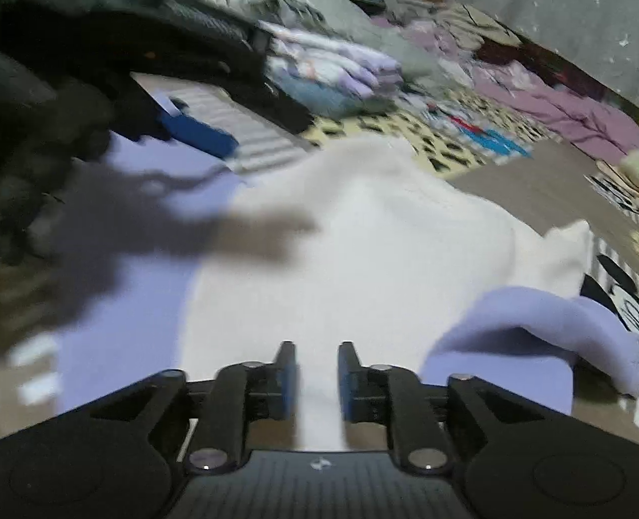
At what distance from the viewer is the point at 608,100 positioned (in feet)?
3.56

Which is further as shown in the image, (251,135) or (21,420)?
(251,135)

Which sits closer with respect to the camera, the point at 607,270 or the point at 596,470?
the point at 596,470

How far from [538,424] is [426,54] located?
0.95 m

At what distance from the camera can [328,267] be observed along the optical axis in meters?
0.23

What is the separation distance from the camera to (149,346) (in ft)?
0.54

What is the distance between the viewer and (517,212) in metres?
0.39

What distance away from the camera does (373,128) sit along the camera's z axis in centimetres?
46.6

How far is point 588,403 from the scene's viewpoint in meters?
0.20

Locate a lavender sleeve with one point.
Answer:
(538,325)

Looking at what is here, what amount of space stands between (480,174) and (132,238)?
1.357 feet

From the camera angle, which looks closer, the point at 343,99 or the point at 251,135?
the point at 251,135

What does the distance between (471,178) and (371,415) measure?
15.93 inches

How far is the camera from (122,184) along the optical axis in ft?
0.82

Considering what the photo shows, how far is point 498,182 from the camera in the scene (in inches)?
17.52

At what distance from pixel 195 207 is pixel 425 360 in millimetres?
178

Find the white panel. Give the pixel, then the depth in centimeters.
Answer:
(363, 244), 25.7 centimeters

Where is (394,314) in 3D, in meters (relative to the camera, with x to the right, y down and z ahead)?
(0.044, 0.032, 0.213)

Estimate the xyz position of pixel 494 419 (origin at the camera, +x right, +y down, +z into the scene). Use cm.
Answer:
(3.6, 3.3, 6.5)
